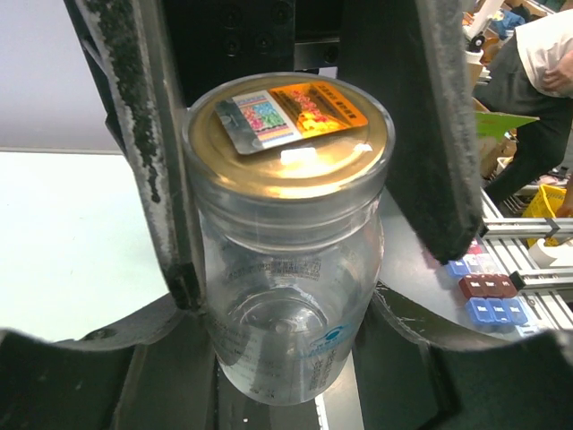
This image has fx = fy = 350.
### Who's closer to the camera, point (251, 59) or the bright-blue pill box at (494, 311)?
Pretty sure it's point (251, 59).

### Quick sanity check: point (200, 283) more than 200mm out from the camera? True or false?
false

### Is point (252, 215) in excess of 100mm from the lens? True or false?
false

